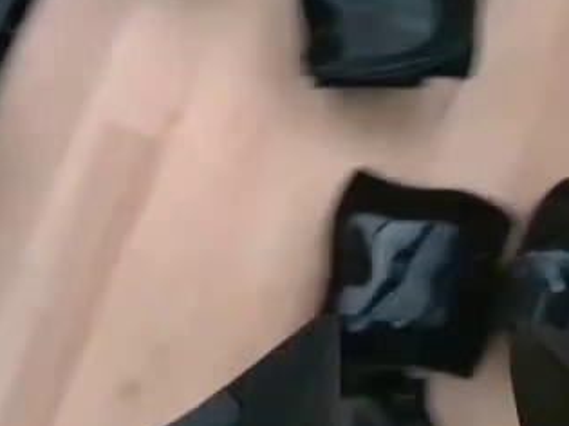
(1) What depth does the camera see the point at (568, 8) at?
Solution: About 341mm from the camera.
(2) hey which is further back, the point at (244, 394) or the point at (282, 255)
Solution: Looks like the point at (282, 255).
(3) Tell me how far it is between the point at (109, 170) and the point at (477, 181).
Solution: My estimate is 199mm.
